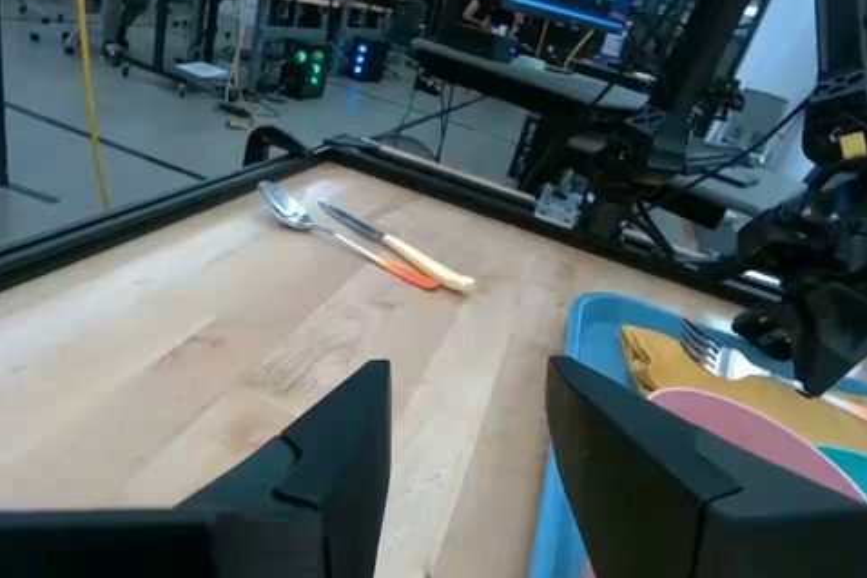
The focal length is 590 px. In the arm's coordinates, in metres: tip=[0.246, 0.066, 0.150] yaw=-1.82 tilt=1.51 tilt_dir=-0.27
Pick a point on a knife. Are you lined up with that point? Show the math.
Knife: at (459, 283)
Going straight down, the gripper lands: below the picture
Offset right in the picture ~ 0.076 m
Offset up in the picture ~ 0.391 m
Picture right, in the arm's axes = (cos(yaw), sin(yaw)) = (cos(-1.82), sin(-1.82)) = (-0.247, -0.969)
Picture up, in the arm's axes = (-sin(yaw), cos(yaw)) = (0.969, -0.247)
Move = offset right * picture right + offset up * picture up = 0.076 * (-0.247, -0.969) + 0.391 * (0.969, -0.247) = (0.360, -0.170) m
Goal = tip + move = (0.246, 0.066) + (0.360, -0.170) = (0.606, -0.104) m
Length of the move = sqrt(0.360**2 + (-0.170)**2) = 0.398 m
Lined up (within 0.02 m)? 0.398 >= 0.02, so no
